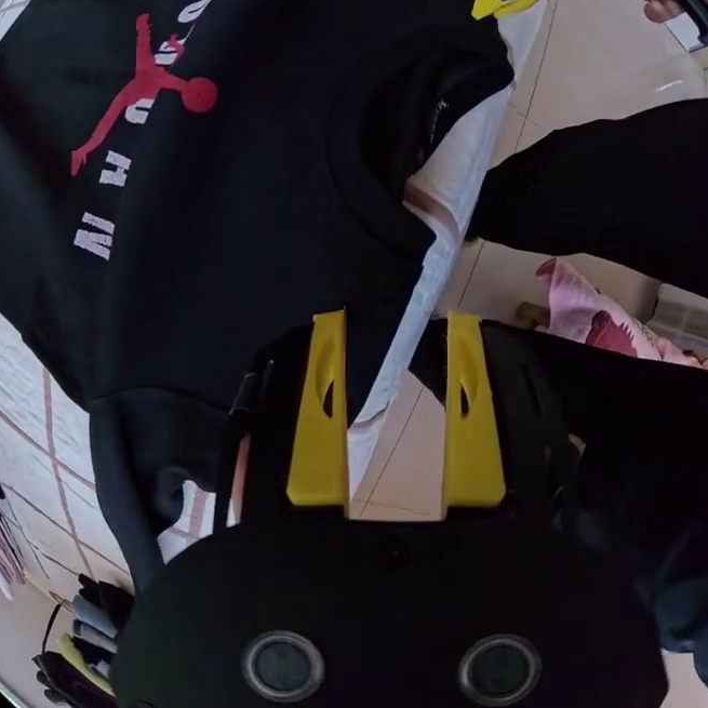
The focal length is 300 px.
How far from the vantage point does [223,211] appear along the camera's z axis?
13.7cm

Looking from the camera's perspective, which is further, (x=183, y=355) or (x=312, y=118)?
(x=183, y=355)

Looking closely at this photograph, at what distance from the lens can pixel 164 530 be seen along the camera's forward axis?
207mm

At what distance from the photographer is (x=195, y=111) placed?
0.12 meters

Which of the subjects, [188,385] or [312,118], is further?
[188,385]

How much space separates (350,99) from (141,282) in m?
0.15

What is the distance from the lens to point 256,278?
5.97 inches

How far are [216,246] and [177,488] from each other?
0.17 meters

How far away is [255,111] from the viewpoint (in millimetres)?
120

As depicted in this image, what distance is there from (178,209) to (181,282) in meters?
0.04

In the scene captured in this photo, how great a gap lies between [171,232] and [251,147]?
61mm

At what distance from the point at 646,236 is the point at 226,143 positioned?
336 millimetres

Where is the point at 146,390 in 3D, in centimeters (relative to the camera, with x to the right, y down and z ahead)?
(-13.1, 2.6, 16.8)

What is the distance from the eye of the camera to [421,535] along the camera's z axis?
52mm

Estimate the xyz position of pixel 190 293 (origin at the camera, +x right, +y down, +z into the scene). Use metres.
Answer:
(-0.090, -0.031, 0.152)

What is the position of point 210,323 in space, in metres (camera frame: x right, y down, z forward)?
(-0.080, -0.015, 0.159)

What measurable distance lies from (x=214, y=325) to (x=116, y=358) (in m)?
0.07

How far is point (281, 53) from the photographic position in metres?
0.11

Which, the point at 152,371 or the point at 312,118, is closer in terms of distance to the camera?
the point at 312,118

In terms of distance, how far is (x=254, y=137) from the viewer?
0.12 m

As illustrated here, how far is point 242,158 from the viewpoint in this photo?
0.422 feet
